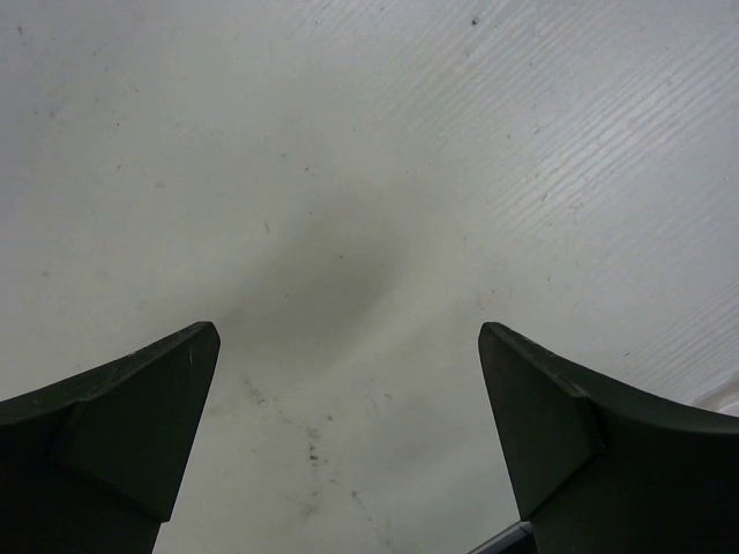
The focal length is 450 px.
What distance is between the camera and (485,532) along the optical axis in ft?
0.842

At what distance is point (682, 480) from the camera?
0.055 m

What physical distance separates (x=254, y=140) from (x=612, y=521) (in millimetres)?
160

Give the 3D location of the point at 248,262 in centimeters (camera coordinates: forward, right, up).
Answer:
(19.1, -4.8, 0.9)

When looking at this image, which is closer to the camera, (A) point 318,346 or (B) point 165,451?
(B) point 165,451

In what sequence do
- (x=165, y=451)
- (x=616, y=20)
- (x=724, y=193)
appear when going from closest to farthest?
(x=165, y=451), (x=616, y=20), (x=724, y=193)

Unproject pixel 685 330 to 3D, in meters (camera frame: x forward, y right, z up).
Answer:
(0.211, 0.154, -0.022)

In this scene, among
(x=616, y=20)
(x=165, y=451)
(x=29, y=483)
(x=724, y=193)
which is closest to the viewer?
(x=29, y=483)

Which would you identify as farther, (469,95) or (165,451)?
(469,95)

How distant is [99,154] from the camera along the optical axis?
0.567 feet

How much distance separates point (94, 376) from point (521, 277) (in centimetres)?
16.5

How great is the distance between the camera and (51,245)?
186 mm

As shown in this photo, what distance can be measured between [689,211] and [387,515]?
21.1 cm

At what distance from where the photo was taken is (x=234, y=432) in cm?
22.4

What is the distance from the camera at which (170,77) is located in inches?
6.45

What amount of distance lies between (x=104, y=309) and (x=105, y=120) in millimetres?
80

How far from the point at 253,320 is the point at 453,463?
5.09 inches

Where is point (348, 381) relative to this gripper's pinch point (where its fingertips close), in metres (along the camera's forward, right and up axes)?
(0.065, -0.001, -0.030)

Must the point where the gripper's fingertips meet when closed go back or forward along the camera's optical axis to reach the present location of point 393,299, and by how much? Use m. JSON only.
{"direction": "forward", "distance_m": 0.050}

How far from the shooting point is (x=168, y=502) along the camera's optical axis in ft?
0.383

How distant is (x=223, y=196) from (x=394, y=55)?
85 millimetres

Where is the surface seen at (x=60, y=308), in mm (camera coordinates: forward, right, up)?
(196, -132, -11)

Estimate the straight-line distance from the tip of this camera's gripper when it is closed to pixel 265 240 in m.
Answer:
0.062

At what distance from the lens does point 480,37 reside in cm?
16.2

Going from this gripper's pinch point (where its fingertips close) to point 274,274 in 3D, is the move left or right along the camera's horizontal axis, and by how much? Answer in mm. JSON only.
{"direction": "left", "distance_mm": 32}

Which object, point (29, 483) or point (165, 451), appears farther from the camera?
point (165, 451)

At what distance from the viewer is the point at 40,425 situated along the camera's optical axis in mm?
72
